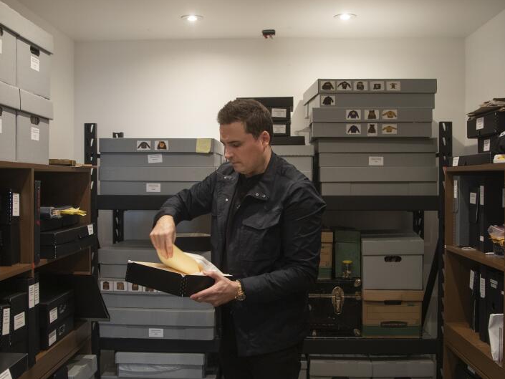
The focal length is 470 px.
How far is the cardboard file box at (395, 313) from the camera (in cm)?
256.4
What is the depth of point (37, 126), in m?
1.797
